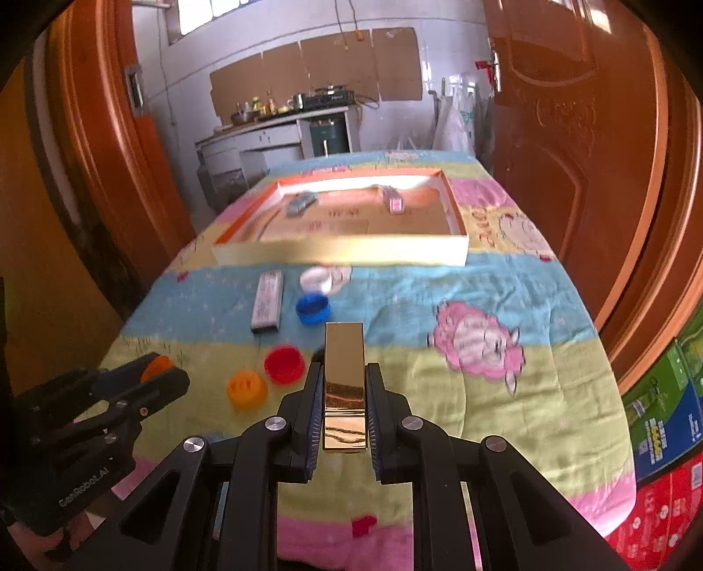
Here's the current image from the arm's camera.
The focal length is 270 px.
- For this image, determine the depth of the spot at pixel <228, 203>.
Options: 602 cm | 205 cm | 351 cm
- 205 cm
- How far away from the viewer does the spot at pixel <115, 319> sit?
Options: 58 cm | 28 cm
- 28 cm
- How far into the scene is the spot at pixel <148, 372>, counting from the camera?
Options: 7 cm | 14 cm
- 14 cm
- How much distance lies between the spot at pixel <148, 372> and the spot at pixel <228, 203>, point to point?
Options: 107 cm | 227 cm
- 227 cm
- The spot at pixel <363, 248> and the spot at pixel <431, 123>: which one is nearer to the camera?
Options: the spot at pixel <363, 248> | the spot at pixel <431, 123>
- the spot at pixel <363, 248>
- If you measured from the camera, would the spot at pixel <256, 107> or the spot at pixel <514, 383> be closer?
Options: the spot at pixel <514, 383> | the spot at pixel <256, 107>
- the spot at pixel <514, 383>
